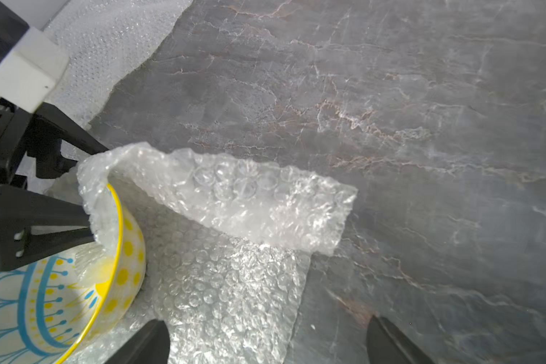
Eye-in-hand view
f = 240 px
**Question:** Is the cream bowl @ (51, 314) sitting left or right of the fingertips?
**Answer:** left

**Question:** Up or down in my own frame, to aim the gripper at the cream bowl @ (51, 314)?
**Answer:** down

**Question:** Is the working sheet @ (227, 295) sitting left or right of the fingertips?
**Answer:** left

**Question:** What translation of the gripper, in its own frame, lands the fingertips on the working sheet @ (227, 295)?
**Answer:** 1.2 inches to the left, 2.0 inches down, 2.4 inches forward

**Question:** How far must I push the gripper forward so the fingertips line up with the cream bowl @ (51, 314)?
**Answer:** 2.4 inches

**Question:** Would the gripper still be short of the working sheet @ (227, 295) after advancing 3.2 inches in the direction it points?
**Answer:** no

